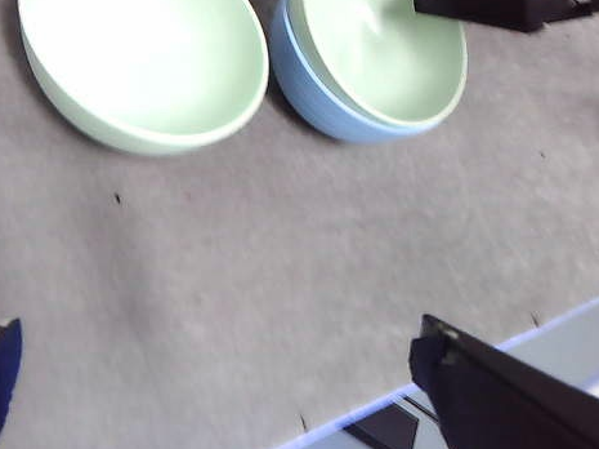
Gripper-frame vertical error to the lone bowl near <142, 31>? Up: 5.3 cm
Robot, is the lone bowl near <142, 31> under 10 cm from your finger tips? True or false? False
